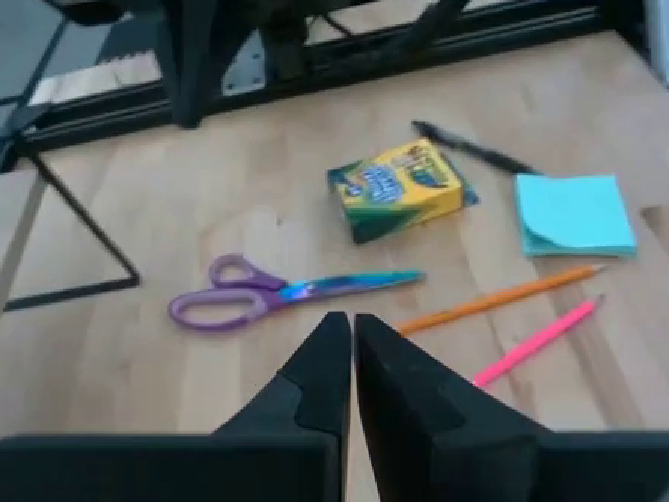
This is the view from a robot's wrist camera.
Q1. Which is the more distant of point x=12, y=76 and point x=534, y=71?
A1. Point x=12, y=76.

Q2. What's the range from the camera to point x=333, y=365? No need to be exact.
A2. About 8 centimetres.

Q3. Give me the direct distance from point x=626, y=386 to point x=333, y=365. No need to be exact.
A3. About 31 centimetres.

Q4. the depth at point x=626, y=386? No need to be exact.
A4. About 32 centimetres.

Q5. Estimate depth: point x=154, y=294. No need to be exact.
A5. About 42 centimetres.

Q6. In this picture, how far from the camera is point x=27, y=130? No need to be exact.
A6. About 59 centimetres.

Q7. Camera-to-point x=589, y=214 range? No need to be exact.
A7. About 39 centimetres.

